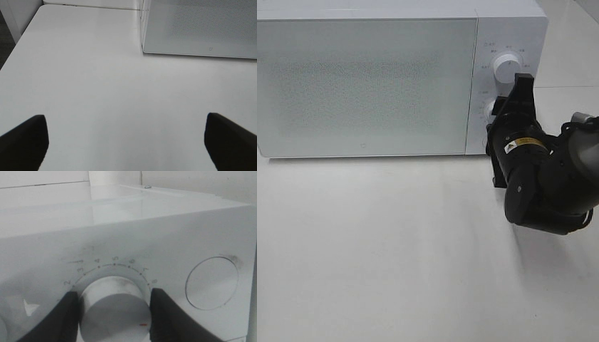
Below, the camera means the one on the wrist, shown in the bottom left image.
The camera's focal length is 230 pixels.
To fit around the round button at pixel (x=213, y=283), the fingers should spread 3.5 cm.
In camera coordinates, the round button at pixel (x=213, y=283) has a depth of 13.9 cm.
